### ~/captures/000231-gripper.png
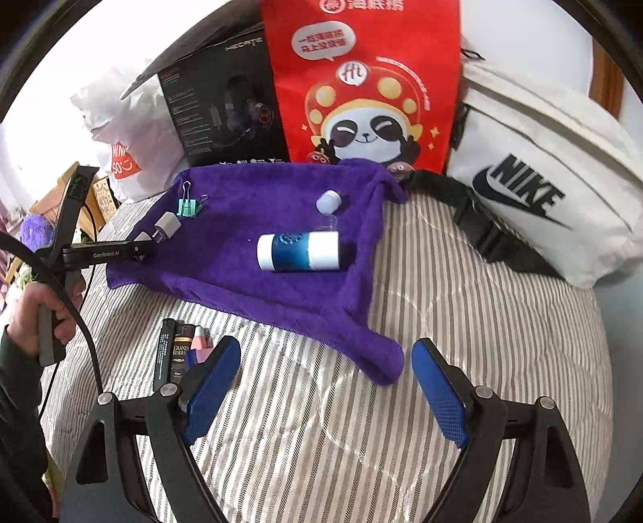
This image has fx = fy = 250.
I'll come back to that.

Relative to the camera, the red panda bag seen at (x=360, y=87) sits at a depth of 23 centimeters.
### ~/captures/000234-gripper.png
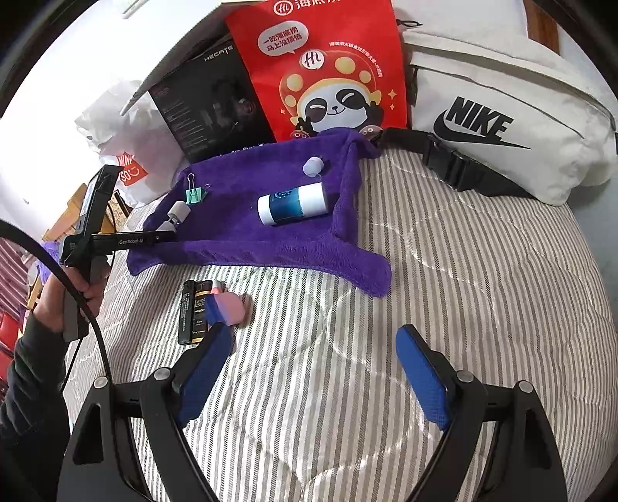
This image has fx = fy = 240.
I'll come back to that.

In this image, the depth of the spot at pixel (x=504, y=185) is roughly 21 centimeters.
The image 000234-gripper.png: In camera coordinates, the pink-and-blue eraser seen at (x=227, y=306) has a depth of 21 centimeters.
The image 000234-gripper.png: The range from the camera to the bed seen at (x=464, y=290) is 18 centimeters.
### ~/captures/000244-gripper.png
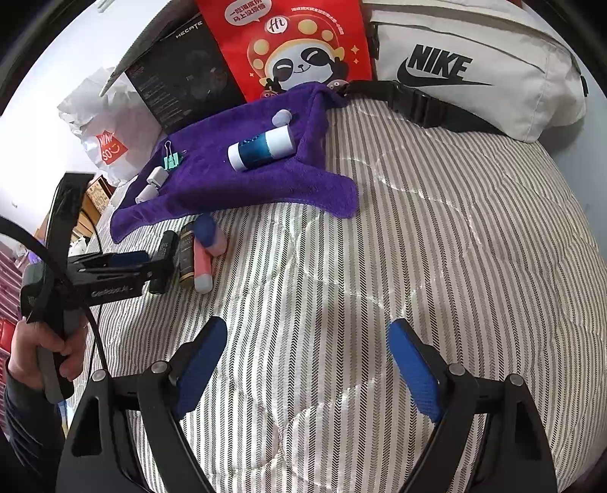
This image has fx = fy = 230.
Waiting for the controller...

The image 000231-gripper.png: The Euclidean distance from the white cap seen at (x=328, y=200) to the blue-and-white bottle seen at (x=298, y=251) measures 9 centimeters.
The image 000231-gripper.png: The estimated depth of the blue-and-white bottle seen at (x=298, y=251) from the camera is 22 centimeters.
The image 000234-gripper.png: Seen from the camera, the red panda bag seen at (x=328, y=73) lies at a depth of 26 centimeters.
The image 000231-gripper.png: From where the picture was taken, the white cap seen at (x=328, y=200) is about 28 centimeters away.
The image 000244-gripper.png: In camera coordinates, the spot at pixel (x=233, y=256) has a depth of 21 centimeters.
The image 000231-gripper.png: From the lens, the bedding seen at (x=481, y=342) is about 18 centimeters away.
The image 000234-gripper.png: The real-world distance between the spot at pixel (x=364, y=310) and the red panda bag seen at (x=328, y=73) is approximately 32 centimeters.
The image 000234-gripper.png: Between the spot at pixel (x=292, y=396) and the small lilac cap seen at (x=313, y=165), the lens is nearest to the spot at pixel (x=292, y=396).
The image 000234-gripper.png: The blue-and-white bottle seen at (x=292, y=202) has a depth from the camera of 25 centimeters.
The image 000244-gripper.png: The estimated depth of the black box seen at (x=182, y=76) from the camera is 29 centimeters.
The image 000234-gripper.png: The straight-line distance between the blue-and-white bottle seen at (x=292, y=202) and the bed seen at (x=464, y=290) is 19 centimeters.
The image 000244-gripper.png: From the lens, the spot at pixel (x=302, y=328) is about 16 centimeters away.
